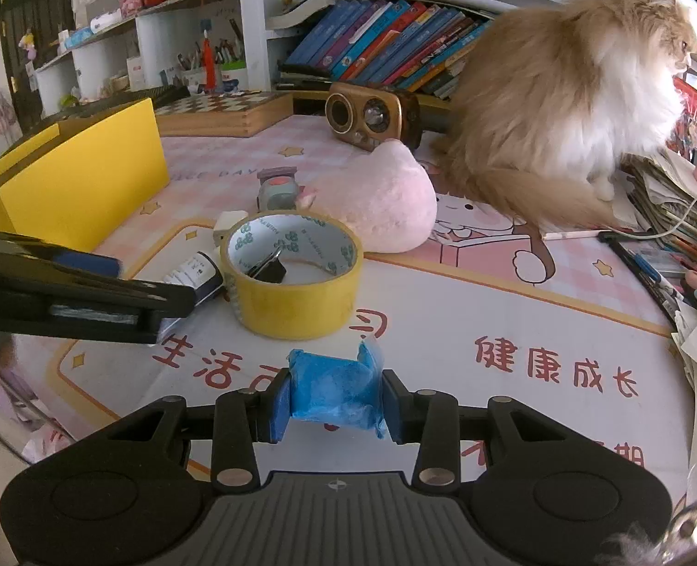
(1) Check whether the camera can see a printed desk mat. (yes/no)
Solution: yes
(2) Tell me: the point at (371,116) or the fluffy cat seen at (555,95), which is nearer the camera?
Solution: the fluffy cat seen at (555,95)
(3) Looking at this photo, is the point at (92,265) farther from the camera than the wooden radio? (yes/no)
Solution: no
